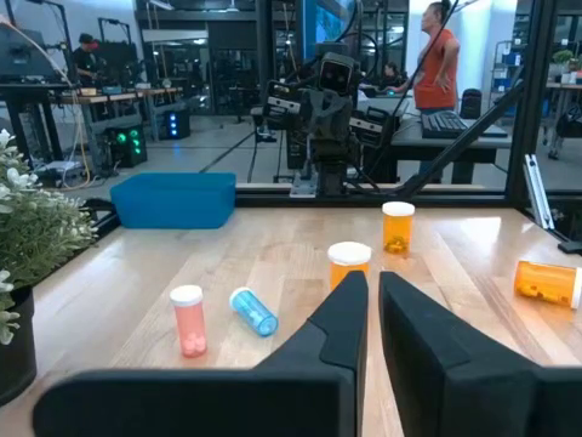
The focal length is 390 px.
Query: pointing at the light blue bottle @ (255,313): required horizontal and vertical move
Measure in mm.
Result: left by 93 millimetres and down by 163 millimetres
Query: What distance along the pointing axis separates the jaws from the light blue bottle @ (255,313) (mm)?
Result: 238 millimetres
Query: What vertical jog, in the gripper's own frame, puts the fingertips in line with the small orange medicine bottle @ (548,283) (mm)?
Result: down by 160 millimetres
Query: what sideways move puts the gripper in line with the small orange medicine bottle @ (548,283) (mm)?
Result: right by 226 millimetres
